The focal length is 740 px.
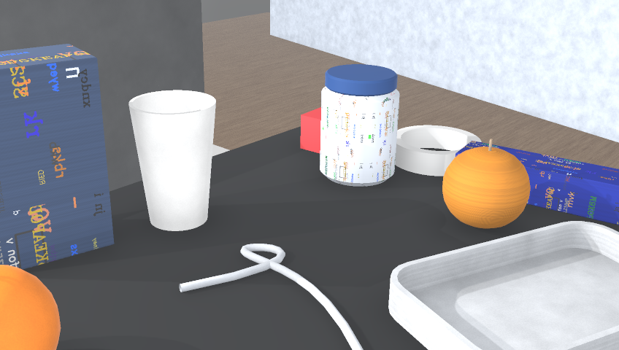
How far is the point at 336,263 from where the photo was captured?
586 millimetres

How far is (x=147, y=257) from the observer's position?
59.0cm

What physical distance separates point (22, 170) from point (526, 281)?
385 millimetres

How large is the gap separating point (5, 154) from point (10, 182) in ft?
0.07

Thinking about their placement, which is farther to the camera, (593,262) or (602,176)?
(602,176)

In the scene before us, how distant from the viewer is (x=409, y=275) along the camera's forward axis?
0.54 metres

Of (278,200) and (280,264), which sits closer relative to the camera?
(280,264)

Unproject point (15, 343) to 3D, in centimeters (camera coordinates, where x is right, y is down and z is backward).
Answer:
(-15.9, 9.2, -40.0)

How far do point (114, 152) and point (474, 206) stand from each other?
0.58 m

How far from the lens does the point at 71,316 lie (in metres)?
0.51

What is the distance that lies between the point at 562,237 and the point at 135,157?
2.119ft

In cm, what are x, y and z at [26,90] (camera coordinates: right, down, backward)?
(-20.2, -6.1, -52.6)

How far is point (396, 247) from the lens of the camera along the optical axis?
613mm

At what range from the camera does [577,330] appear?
0.50 m

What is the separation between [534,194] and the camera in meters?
0.69

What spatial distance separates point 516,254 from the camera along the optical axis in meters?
0.58

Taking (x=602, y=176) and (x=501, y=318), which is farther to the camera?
(x=602, y=176)
